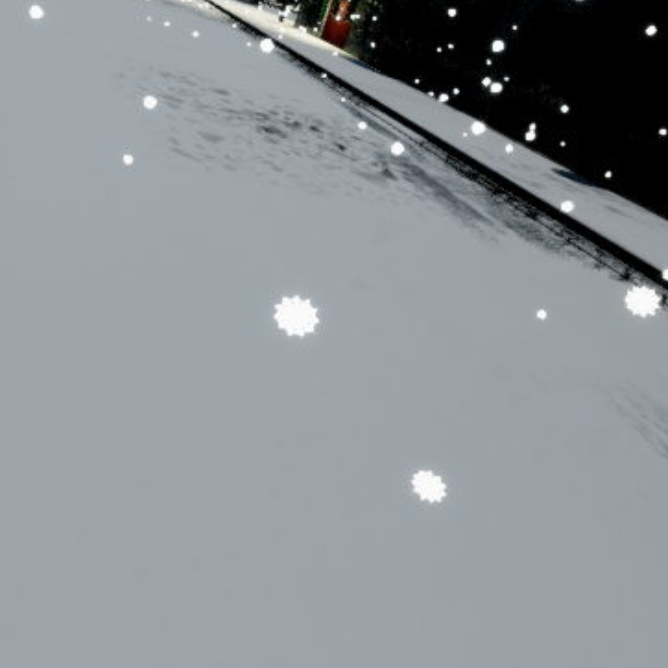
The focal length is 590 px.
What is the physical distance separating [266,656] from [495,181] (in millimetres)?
10236

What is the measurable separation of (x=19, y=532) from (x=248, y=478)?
1.06m

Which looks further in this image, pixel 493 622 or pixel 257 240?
pixel 257 240

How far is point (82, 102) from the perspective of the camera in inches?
287

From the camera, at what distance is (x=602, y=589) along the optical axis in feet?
11.2

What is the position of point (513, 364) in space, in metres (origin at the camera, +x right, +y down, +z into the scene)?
(1.48, 0.21, 5.18)

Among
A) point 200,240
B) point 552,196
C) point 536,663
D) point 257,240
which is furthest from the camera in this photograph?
point 552,196

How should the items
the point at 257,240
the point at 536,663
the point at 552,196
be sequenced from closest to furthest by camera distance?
the point at 536,663 → the point at 257,240 → the point at 552,196

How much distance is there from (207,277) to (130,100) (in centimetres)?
510

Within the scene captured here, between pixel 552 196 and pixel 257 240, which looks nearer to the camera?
pixel 257 240

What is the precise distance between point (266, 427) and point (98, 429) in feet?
3.01

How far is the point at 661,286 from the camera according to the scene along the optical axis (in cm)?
861

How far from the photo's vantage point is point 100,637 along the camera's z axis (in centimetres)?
224

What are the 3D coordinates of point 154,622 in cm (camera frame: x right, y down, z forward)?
(-68, 105, 237)

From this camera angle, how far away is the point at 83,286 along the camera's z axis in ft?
12.8

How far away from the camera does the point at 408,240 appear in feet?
22.9

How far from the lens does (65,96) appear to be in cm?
727

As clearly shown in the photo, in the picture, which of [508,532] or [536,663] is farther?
[508,532]

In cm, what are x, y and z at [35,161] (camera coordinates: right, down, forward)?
(-287, -166, 527)

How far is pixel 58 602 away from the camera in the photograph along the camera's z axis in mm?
2279

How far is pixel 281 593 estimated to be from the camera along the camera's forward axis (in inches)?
105

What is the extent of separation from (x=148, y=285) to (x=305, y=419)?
1.57 m

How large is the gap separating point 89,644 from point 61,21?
531 inches
